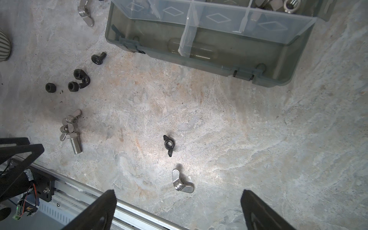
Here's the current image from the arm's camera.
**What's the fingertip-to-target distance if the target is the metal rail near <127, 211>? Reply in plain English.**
I'd put it at 0.277m.

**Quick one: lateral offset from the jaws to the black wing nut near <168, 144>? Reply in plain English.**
About 0.015m to the left, I think.

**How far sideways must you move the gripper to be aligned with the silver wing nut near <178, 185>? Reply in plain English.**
From here, 0.004m to the right.

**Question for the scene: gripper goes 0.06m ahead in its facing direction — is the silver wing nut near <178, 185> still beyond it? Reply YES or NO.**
YES

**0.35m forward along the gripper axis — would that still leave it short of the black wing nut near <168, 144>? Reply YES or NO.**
NO

